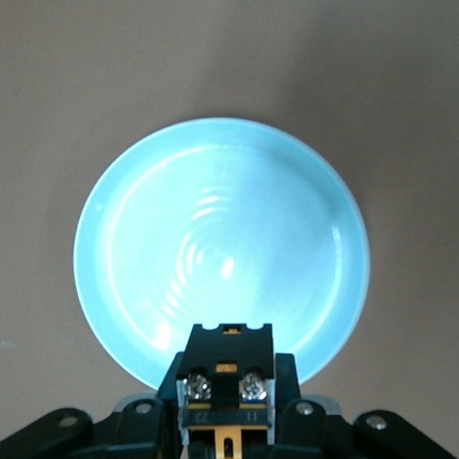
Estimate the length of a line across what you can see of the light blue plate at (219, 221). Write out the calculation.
Actual span: about 18.6 cm
Opposite edges: (73, 256), (368, 246)
Apparent span = sqrt((368 - 73)^2 + (256 - 246)^2) = 295 px
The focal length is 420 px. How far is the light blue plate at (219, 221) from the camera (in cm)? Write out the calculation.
Depth = focal length * actual span / apparent span = 420 * 18.6 / 295 = 26.5 cm
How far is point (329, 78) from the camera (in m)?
0.260
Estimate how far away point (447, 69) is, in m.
0.259
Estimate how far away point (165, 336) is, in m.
0.279
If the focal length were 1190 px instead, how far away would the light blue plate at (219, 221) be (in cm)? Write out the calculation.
Depth = focal length * actual span / apparent span = 1190 * 18.6 / 295 = 75.0 cm
